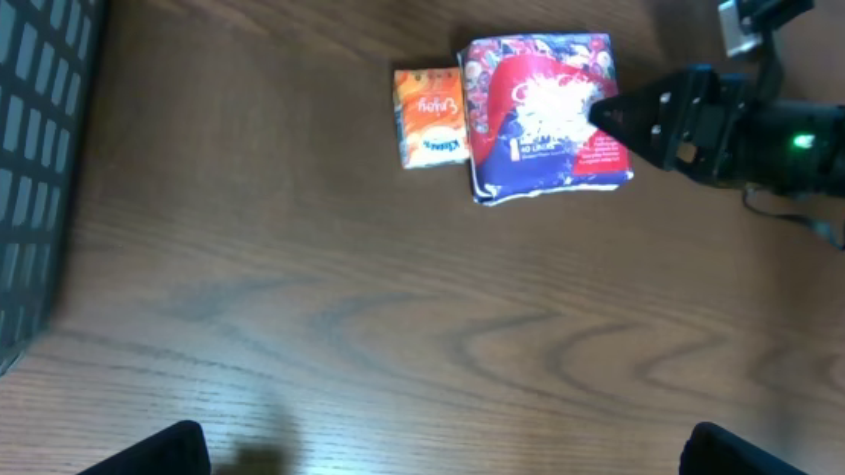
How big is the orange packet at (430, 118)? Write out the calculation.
True size ~ 7.4 cm
Edges: (425, 70), (436, 164)
Apparent size = sqrt((436 - 425)**2 + (164 - 70)**2) = 95 px
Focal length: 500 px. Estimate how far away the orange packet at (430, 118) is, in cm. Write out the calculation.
Distance = focal length * true size / apparent size = 500 * 7.4 / 95 = 38.9 cm
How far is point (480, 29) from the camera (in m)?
0.434
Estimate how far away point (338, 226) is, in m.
0.406
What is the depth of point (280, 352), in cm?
39.6
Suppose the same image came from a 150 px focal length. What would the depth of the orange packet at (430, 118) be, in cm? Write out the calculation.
Distance = focal length * true size / apparent size = 150 * 7.4 / 95 = 11.7 cm
